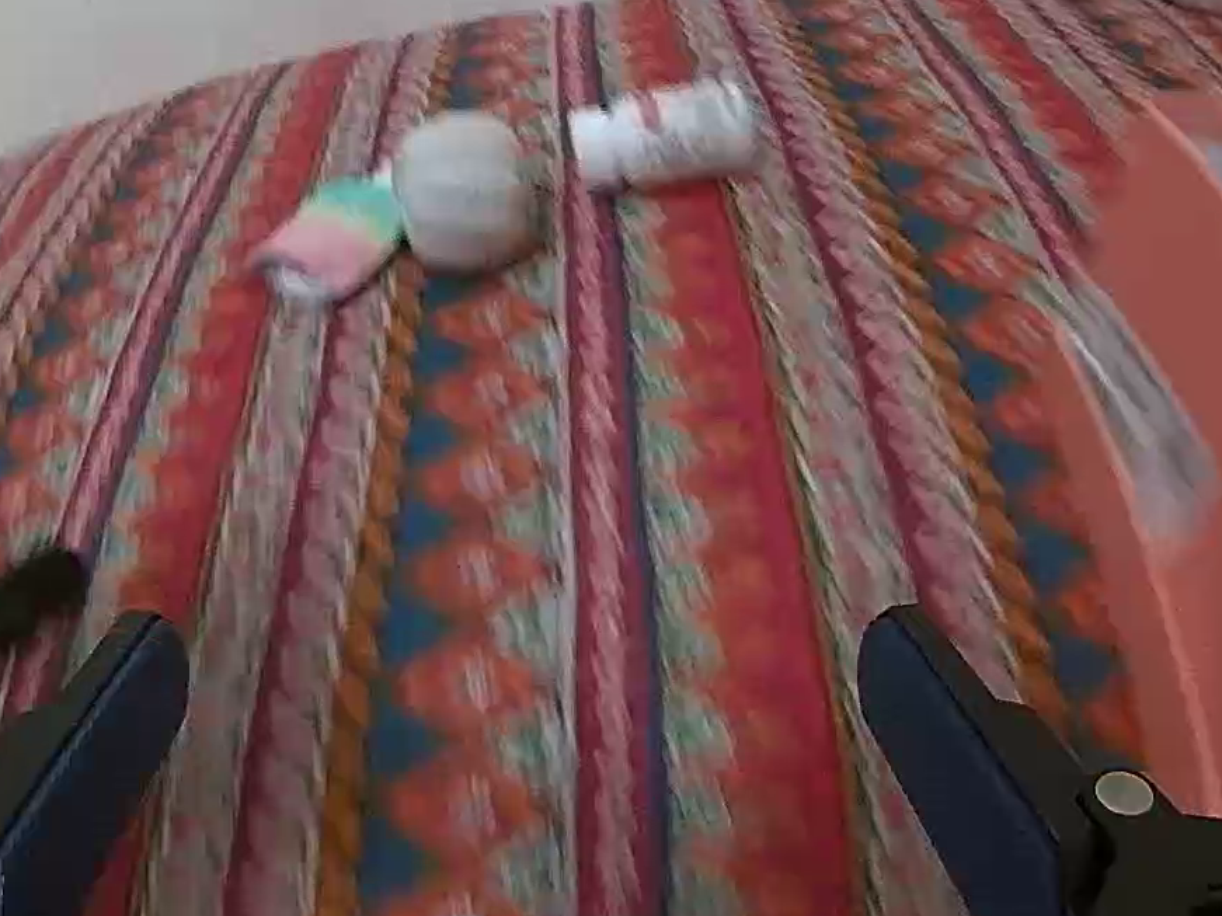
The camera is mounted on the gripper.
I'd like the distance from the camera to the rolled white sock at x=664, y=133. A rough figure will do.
38 cm
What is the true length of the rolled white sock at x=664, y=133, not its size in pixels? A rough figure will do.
9 cm
